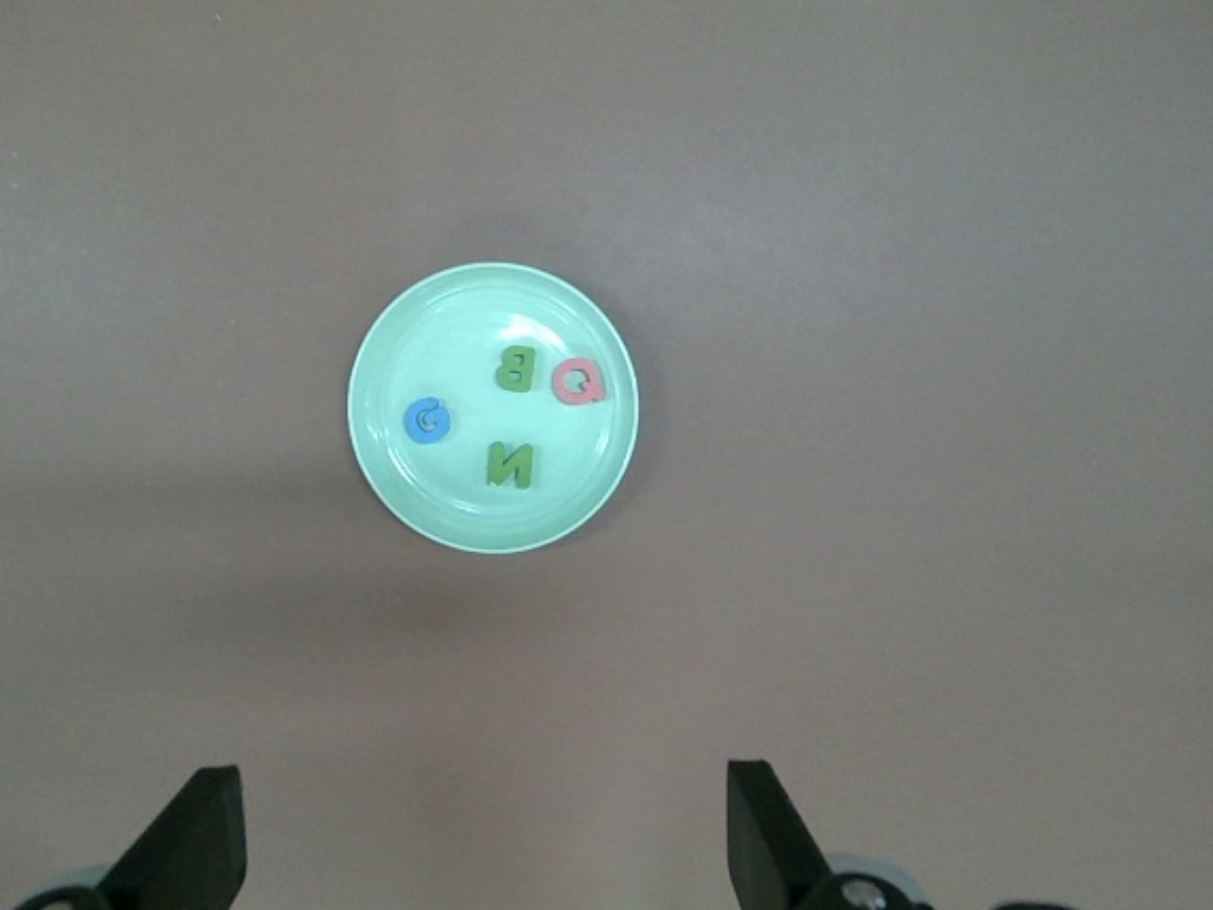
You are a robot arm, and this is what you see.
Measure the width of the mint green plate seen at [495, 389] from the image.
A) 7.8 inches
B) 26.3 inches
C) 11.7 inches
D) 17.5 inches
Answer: A) 7.8 inches
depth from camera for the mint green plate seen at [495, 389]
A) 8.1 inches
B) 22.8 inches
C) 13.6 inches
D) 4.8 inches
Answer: B) 22.8 inches
